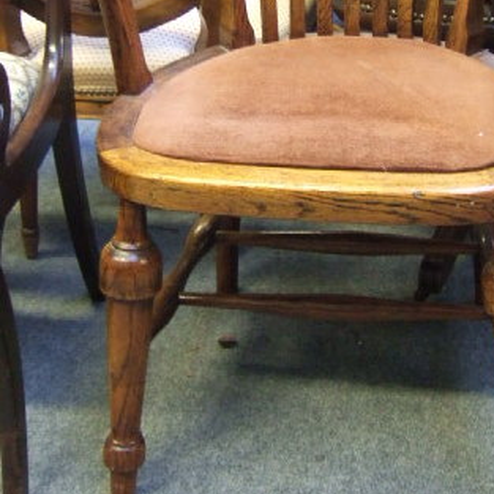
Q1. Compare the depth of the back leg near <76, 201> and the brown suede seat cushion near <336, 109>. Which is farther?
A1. the back leg

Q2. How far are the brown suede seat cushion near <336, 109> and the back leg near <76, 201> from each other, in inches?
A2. 20.3 inches

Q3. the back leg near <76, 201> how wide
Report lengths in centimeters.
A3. 3.2 centimeters

